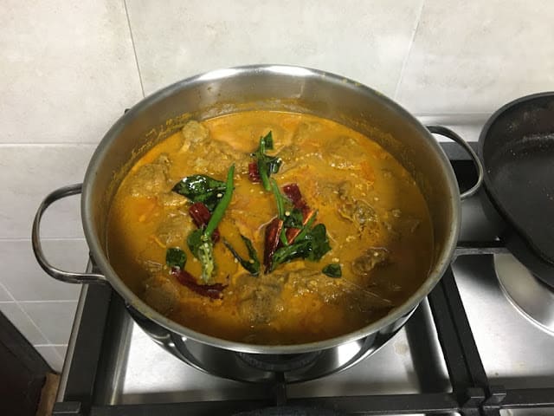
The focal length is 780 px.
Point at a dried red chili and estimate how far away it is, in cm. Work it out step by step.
Pixel: (196, 287)
Opposite edges: (171, 272), (222, 295)
Span in pixels = √((222 - 171)² + (295 - 272)²) = 56 px
Physical span ≈ 4.3 cm
Depth = focal length × physical span / span in pixels = 780 × 4.3 / 56 = 59.9 cm
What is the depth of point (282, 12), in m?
0.657
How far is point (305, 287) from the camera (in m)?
0.602
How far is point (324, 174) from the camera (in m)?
0.685
